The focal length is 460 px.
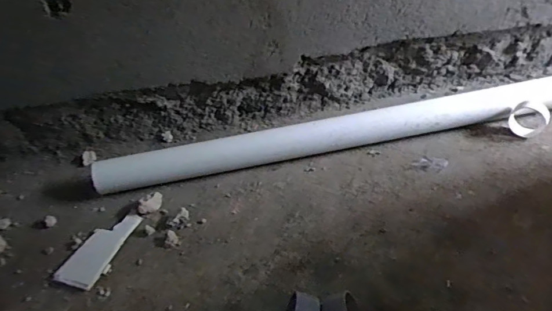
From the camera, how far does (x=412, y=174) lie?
1.191m

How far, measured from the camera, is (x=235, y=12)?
4.119 feet

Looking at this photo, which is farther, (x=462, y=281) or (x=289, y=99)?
(x=289, y=99)

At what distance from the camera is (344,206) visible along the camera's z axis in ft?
3.713

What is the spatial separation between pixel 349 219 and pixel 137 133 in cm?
77.1

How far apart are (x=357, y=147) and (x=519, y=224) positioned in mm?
450

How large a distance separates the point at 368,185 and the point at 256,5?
0.569 m

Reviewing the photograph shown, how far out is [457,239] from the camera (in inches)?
39.40

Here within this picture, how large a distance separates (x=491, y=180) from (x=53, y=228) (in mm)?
1137

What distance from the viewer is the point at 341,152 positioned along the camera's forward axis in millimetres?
1289

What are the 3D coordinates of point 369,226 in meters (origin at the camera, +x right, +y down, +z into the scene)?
(0.216, 0.165, 1.065)

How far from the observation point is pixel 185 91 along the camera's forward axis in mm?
1377

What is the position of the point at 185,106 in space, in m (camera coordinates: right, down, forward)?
(-0.277, -0.151, 1.409)

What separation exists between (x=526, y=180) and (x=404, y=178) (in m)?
0.295

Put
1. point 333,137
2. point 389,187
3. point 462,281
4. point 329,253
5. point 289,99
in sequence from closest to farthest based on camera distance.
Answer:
point 462,281
point 329,253
point 389,187
point 333,137
point 289,99

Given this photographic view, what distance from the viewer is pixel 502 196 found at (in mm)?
1105

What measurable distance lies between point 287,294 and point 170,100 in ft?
2.334

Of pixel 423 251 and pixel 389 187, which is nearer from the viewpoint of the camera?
pixel 423 251

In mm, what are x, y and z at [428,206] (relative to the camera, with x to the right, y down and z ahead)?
(365, 123, 1095)

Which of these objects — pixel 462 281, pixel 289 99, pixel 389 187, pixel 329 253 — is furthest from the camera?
pixel 289 99

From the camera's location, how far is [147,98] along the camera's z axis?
4.456 ft

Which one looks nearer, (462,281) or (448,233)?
(462,281)

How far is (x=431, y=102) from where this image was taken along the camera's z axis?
4.151ft
